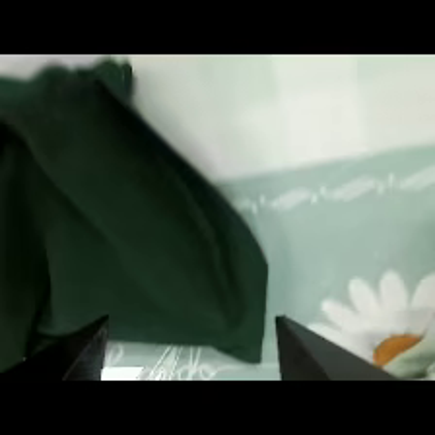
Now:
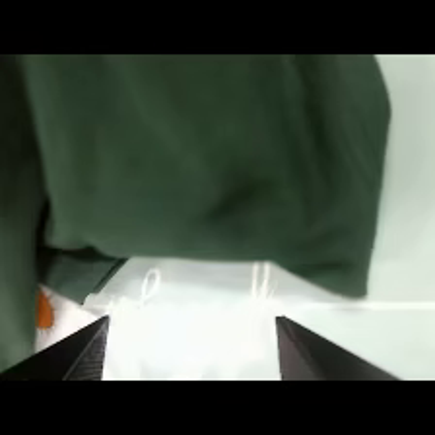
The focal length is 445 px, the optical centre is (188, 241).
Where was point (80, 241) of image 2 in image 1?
[67, 328]
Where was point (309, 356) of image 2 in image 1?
on the gripper
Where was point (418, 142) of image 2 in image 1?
[289, 276]
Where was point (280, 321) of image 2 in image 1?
on the gripper
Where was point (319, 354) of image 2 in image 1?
on the gripper
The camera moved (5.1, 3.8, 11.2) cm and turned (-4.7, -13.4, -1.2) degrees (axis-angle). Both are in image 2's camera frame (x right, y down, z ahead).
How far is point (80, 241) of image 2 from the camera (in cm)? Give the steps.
Same point in image 1: (67, 328)
Lens distortion: small
With the camera's turn undone = (67, 328) rotated by (4.7, 13.4, 1.2) degrees = (173, 287)
Shift in x = 173 - 80 = 93 px
Pixels from centre = 173 - 188 = -15 px
Depth = (focal length * move right - pixels from centre * move ahead) / shift = (445 * 5.1 - (-15) * 11.2) / 93 = (2269.5 - (-168)) / 93 = 2437.5 / 93 = 26.2 cm
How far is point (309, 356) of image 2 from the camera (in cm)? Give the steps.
Same point in image 1: it moves with the camera, so can't triangulate
Estimated depth: about 15.7 cm
